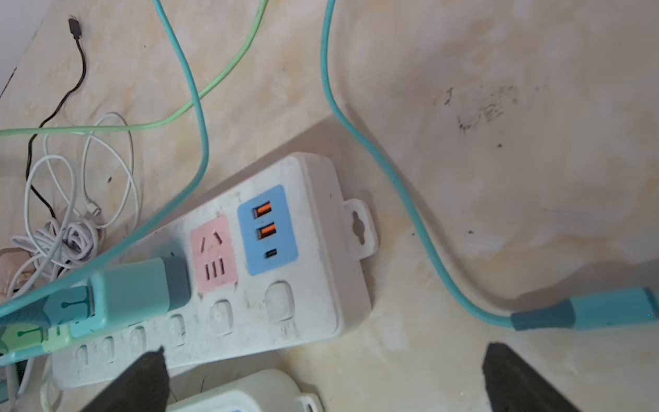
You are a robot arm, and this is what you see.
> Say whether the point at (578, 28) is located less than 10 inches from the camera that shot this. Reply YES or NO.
YES
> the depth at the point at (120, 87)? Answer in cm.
32.2 centimetres
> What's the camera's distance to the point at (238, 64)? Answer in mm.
229 millimetres
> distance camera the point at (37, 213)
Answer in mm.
430 millimetres
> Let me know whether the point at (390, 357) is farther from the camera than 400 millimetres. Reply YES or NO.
NO
